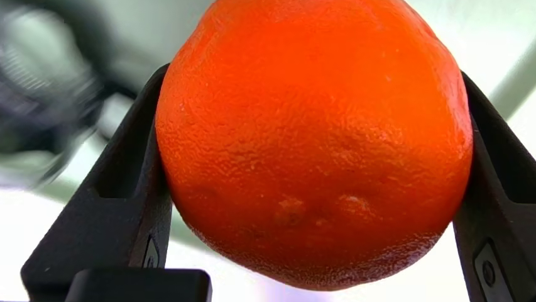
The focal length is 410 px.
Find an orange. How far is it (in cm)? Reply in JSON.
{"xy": [313, 125], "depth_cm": 7.2}
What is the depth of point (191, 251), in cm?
24.7
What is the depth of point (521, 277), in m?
0.067
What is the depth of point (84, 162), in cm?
21.7
